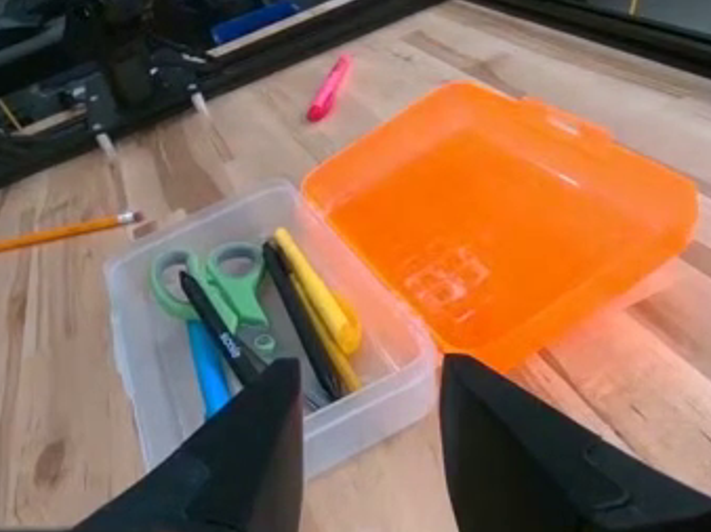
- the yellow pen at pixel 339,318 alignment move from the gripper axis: Right by 1 centimeter, down by 9 centimeters
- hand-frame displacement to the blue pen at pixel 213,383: Left by 6 centimeters / down by 12 centimeters / forward by 20 centimeters
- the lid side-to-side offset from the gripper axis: Right by 11 centimeters
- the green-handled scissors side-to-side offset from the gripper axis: Left by 5 centimeters
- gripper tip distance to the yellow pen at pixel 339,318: 24 centimeters
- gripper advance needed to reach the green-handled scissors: 27 centimeters
